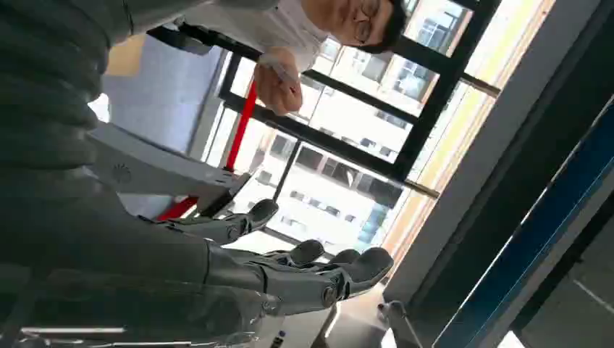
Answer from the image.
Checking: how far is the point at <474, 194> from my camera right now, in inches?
about 125.7 in
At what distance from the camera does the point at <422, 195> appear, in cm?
about 392.0 cm
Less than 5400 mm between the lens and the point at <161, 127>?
yes
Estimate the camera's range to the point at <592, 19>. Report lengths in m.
about 2.552 m
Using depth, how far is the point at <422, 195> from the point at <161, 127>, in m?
about 3.034 m
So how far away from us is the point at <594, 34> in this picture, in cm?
about 252.6 cm
